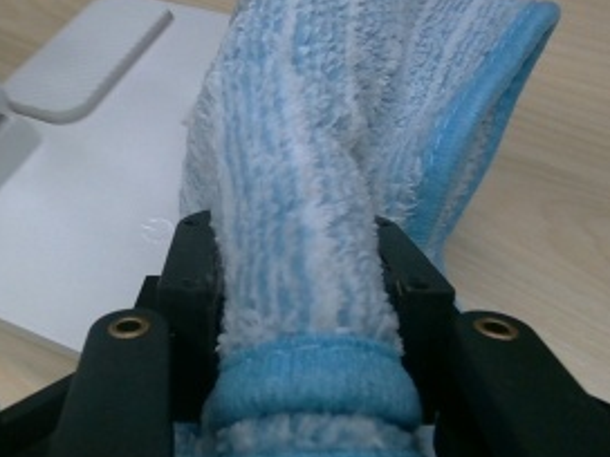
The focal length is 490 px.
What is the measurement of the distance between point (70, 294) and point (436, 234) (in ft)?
0.340

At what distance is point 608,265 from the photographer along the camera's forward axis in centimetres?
17.2

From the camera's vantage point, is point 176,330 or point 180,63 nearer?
point 176,330

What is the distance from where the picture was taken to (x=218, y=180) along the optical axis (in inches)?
3.50

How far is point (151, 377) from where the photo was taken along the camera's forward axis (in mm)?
57

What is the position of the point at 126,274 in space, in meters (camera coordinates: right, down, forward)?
(-0.055, 0.014, 0.144)

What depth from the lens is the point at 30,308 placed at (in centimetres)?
13.5

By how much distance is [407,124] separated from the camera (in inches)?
4.14

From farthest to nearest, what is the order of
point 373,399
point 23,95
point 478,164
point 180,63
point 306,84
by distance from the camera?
point 180,63, point 23,95, point 478,164, point 306,84, point 373,399

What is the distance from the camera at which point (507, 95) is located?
0.120 meters

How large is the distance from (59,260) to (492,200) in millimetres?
151

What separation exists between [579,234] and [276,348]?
14.7cm

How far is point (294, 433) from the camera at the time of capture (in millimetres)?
61

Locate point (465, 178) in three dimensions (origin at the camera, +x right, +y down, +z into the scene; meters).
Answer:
(0.037, -0.012, 0.119)

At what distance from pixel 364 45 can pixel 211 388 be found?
73 mm

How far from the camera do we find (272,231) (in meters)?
0.079

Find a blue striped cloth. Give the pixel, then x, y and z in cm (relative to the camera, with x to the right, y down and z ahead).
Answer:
[348, 117], at (0.8, -2.2, 9.6)

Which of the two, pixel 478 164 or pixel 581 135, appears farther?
pixel 581 135
